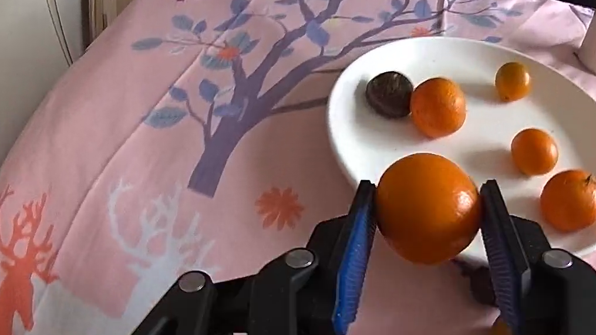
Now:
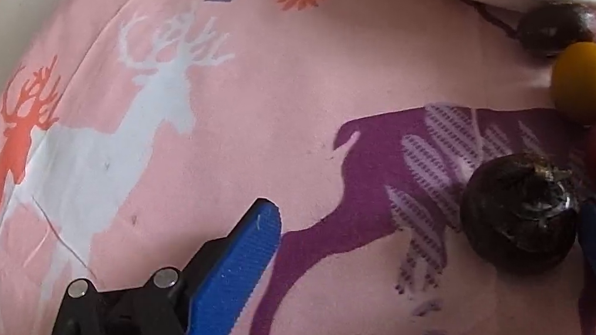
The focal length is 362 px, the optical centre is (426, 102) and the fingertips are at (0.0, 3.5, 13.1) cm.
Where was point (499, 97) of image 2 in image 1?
out of view
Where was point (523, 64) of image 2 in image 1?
[471, 306]
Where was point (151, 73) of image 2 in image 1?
[145, 265]
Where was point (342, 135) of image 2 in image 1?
out of view
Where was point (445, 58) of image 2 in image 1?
[405, 299]
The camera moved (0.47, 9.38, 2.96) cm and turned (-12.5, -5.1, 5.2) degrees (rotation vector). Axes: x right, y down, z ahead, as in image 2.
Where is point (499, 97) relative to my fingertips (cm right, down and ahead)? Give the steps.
In image 1: out of view, so can't triangulate
Estimated depth: about 16.7 cm
Right of the camera = (x - centre x) * depth / focal length = (499 - 426) * 16.7 / 362 = 3.4 cm
Down from the camera = (y - centre y) * depth / focal length = (97 - 102) * 16.7 / 362 = -0.2 cm
From the fingertips = (right, down, depth) - fingertips = (3.4, -0.2, 16.7) - (0.0, 3.5, 13.1) = (3.4, -3.7, 3.6) cm
If I closed now, would that point be between the fingertips? no
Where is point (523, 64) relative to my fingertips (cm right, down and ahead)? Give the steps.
In image 1: (471, 306)
Lens distortion: too large to triangulate
Estimated depth: about 18.1 cm
Right of the camera = (x - centre x) * depth / focal length = (523 - 426) * 18.1 / 362 = 4.9 cm
Down from the camera = (y - centre y) * depth / focal length = (64 - 102) * 18.1 / 362 = -1.9 cm
From the fingertips = (right, down, depth) - fingertips = (4.9, -1.9, 18.1) - (0.0, 3.5, 13.1) = (4.9, -5.4, 5.0) cm
If I closed now, would that point be between the fingertips? no
